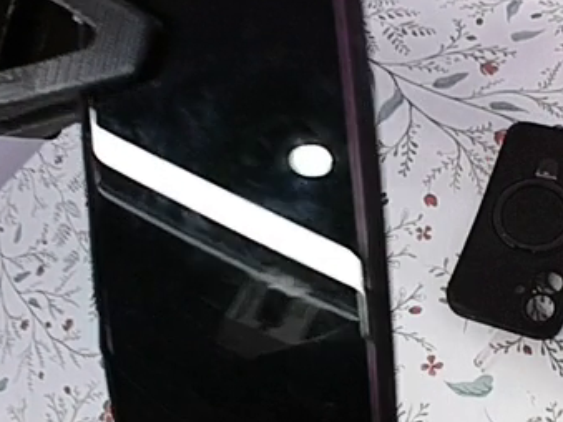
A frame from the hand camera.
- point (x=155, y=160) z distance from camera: 13 cm.
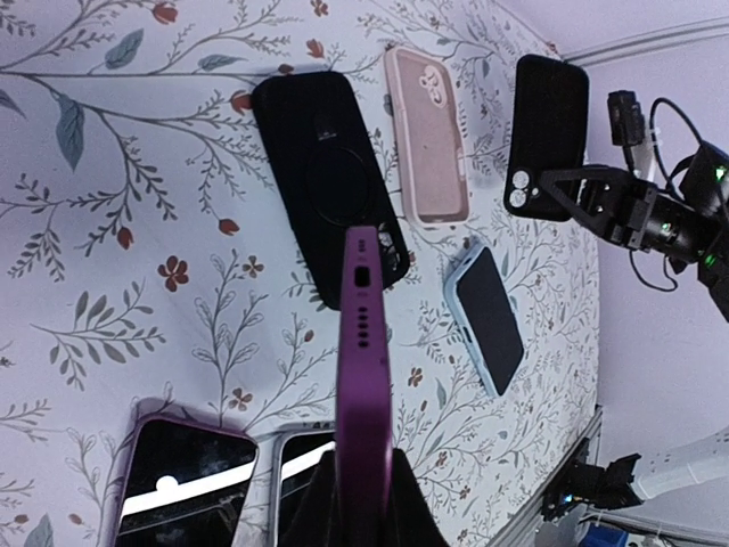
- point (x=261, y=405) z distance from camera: 21 cm.
